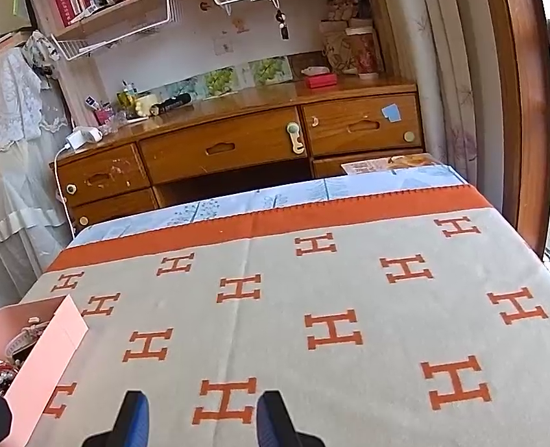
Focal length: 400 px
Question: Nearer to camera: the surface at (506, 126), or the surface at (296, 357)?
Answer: The surface at (296, 357).

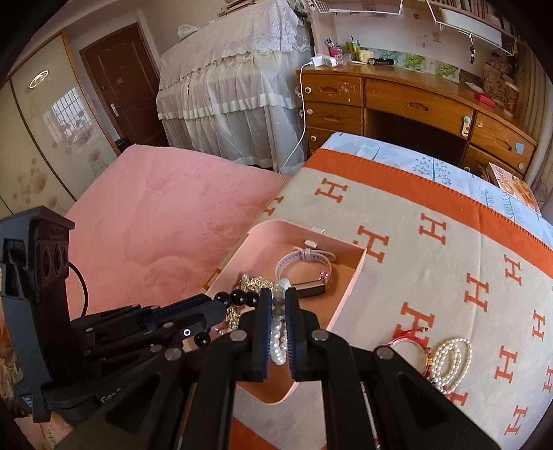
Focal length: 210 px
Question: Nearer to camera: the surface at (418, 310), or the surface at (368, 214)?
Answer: The surface at (418, 310).

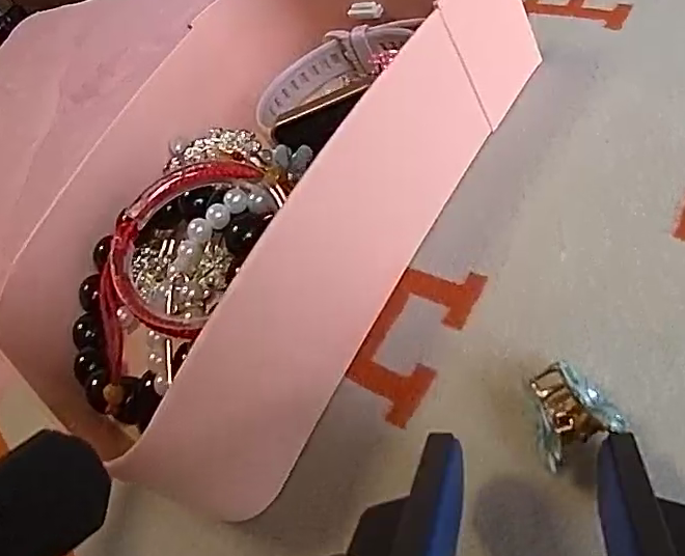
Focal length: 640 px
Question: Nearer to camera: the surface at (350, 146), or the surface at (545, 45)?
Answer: The surface at (350, 146).

